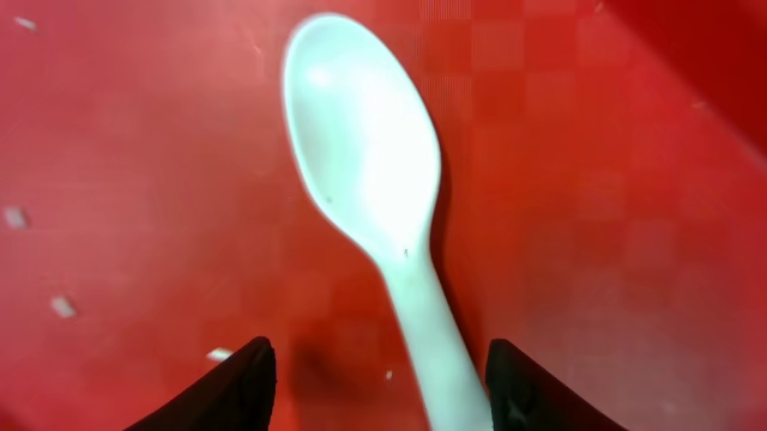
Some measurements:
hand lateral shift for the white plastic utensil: 4 mm left
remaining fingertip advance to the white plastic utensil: 25 mm
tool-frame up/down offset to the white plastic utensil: 48 mm up
